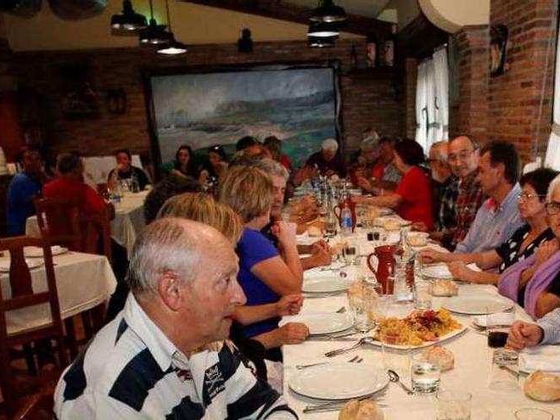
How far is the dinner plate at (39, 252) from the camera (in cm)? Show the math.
Opposite edges: (23, 252), (68, 251)
True size: about 30.3 cm
Apparent size = sqrt((68 - 23)^2 + (252 - 251)^2) = 45 px
Focal length: about 550 px
Distance = focal length * true size / apparent size = 550 * 30.3 / 45 = 370.3 cm
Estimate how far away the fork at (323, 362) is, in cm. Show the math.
Opposite edges: (294, 366), (362, 358)
True size: about 20.8 cm
Apparent size = sqrt((362 - 294)^2 + (366 - 358)^2) = 68 px
Distance = focal length * true size / apparent size = 550 * 20.8 / 68 = 168.2 cm
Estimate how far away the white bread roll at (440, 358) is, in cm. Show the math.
Opposite edges: (425, 348), (453, 368)
True size: about 9.7 cm
Apparent size = sqrt((453 - 425)^2 + (368 - 348)^2) = 34 px
Distance = focal length * true size / apparent size = 550 * 9.7 / 34 = 156.9 cm
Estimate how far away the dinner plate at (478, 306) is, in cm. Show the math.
Opposite edges: (441, 305), (514, 304)
True size: about 27.9 cm
Apparent size = sqrt((514 - 441)^2 + (305 - 304)^2) = 73 px
Distance = focal length * true size / apparent size = 550 * 27.9 / 73 = 210.2 cm
